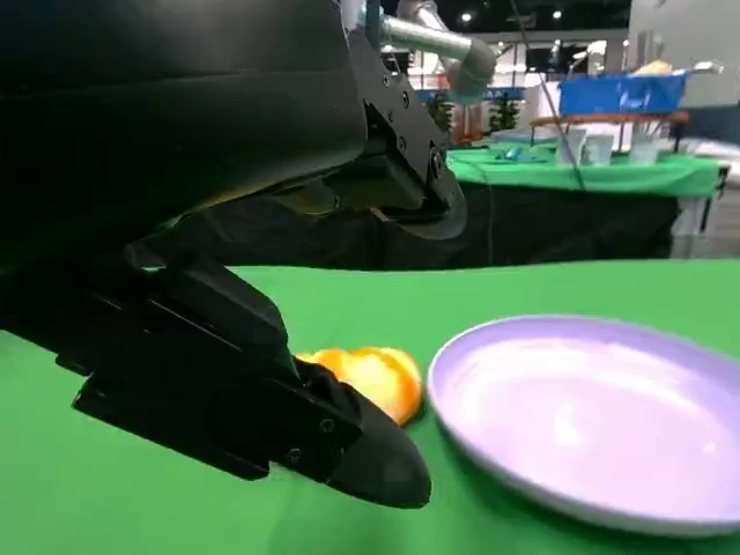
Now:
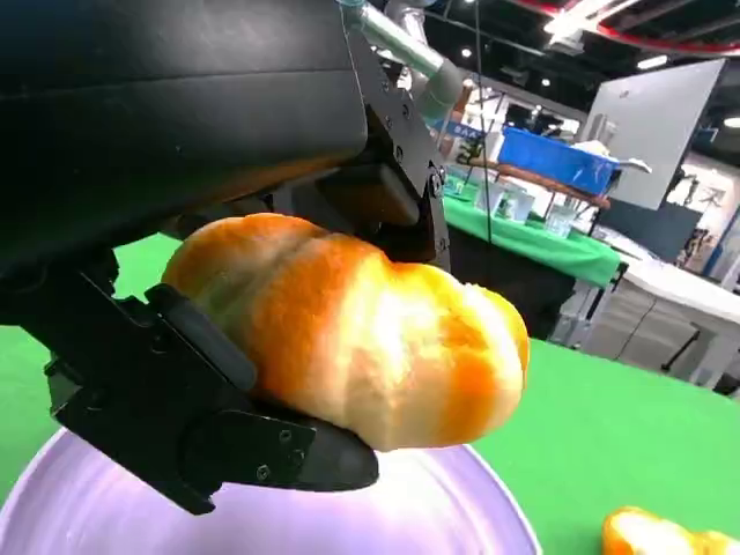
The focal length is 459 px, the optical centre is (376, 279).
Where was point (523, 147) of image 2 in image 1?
[581, 93]
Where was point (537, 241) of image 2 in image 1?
[628, 175]
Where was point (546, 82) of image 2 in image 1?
[557, 14]
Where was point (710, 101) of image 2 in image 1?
out of view
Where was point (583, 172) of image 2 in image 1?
[652, 96]
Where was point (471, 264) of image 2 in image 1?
[571, 216]
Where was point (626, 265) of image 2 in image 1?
[726, 168]
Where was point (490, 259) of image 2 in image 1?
[589, 206]
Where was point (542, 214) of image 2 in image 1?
[621, 148]
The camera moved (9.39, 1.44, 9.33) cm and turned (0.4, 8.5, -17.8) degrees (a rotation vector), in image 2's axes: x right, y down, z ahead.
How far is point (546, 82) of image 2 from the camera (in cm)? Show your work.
Same point in image 1: (557, 14)
Lens distortion: small
Corrected for the turn = (557, 14) rotated by (-0.4, -8.5, 17.8) degrees = (549, 87)
Parallax in y = 87 - 82 = 5 px, too small to triangulate
Depth by eye ≈ 452.4 cm
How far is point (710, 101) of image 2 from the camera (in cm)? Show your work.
Same point in image 1: out of view, so can't triangulate
Depth by eye ≈ 108.6 cm
